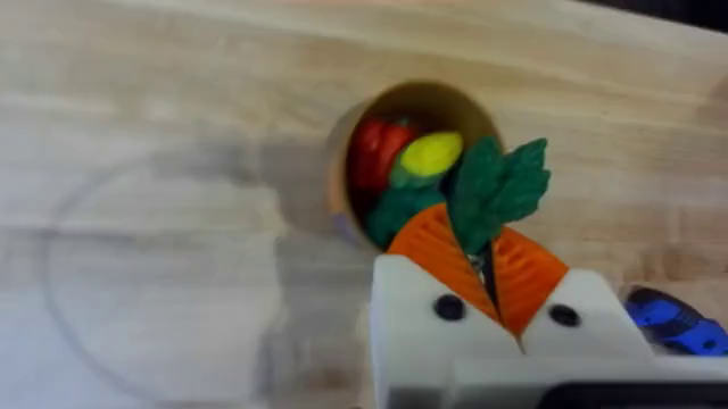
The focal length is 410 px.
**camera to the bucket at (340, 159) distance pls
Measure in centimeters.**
30 centimeters

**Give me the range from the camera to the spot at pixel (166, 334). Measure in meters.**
0.34 meters

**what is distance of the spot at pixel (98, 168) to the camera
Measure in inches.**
13 inches

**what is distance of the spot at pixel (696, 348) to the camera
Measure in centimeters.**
45 centimeters

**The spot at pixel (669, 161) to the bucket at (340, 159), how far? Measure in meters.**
0.44 meters

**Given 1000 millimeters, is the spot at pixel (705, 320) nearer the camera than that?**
Yep

